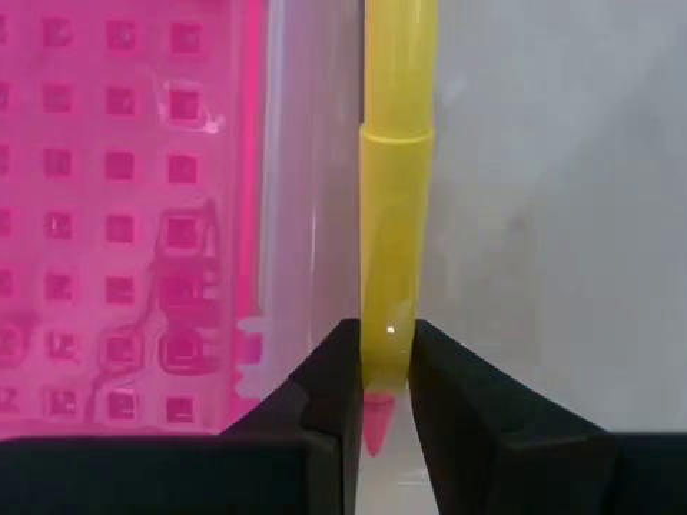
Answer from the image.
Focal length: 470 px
> Is point (597, 279) nearer the camera than the yellow pen seen at (394, 186), or is it the reverse?
Of point (597, 279) and the yellow pen seen at (394, 186), the lower depth value goes to the yellow pen seen at (394, 186).
> Is point (448, 392) nearer the camera than point (92, 228), or is it the reverse?
Of point (448, 392) and point (92, 228), the lower depth value goes to point (448, 392).
> How far off is point (667, 233) from whoever took this picture?
The estimated depth of point (667, 233) from the camera is 4.9 inches.
> What's the distance from my viewpoint to point (143, 189)?
The scene depth at point (143, 189) is 4.9 inches.
> From the viewpoint of this shot, is point (202, 70) under 11 inches away? Return a boolean.
True
